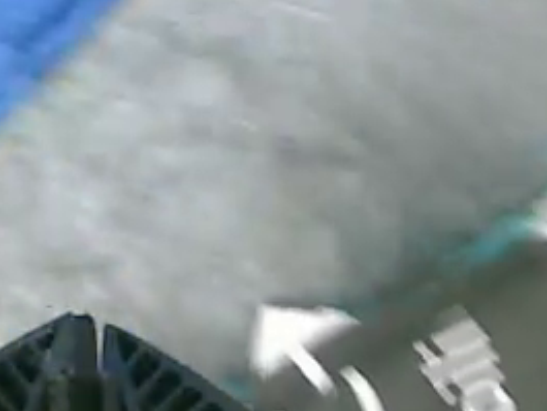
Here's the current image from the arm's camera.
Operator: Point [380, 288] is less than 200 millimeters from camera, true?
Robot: No
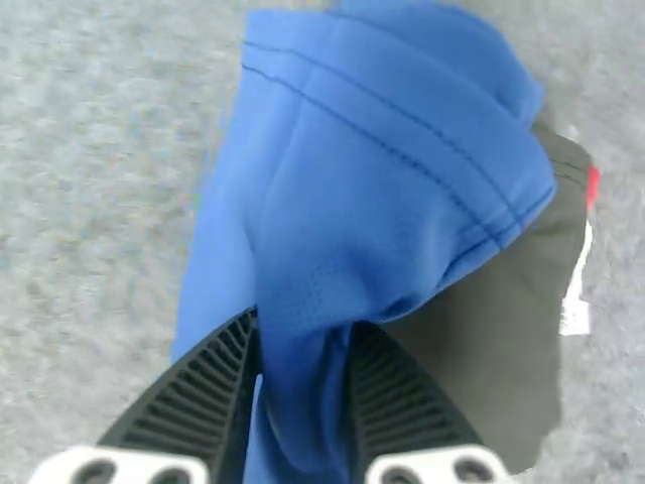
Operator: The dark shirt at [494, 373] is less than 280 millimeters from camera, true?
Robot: Yes
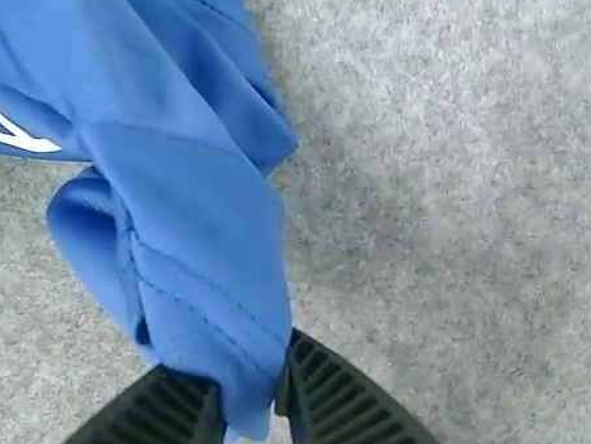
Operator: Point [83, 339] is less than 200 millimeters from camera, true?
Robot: No
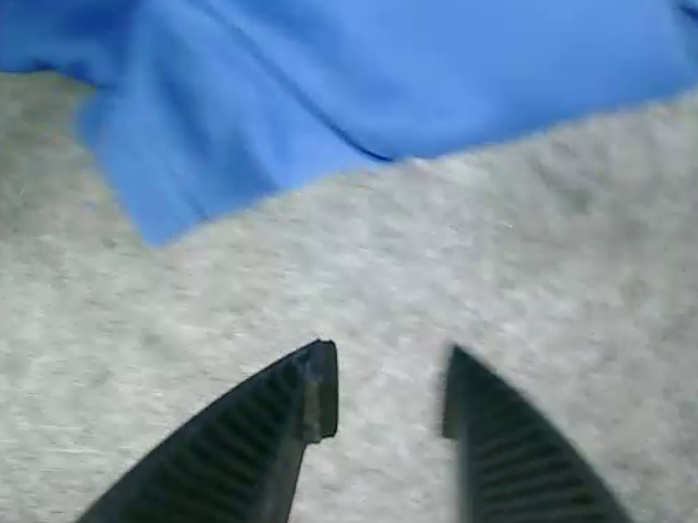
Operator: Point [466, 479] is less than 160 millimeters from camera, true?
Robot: Yes
